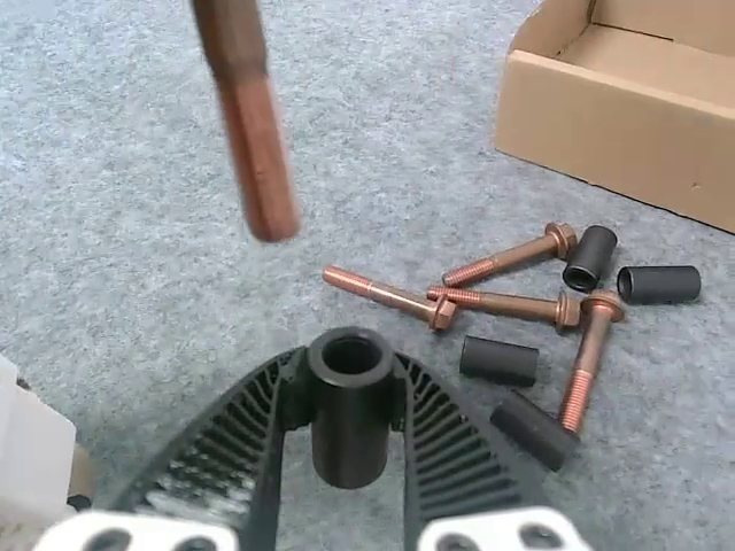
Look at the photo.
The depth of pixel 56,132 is 368 millimeters.
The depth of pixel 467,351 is 238 millimeters.
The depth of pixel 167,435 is 233 millimeters.
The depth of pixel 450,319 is 253 millimeters.
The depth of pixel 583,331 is 250 millimeters.
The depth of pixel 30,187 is 334 millimeters.
